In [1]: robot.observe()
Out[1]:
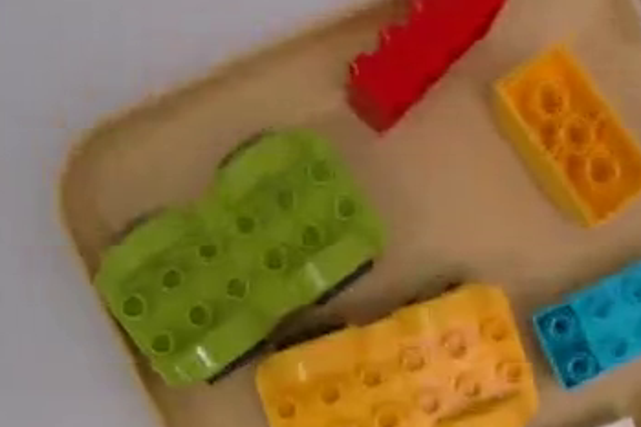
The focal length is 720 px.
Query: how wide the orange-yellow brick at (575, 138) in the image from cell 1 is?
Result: 0.037 meters
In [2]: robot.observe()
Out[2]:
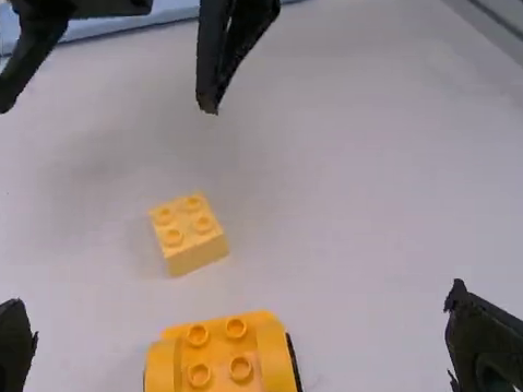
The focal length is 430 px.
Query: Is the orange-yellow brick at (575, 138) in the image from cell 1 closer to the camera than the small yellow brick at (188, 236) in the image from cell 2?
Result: no
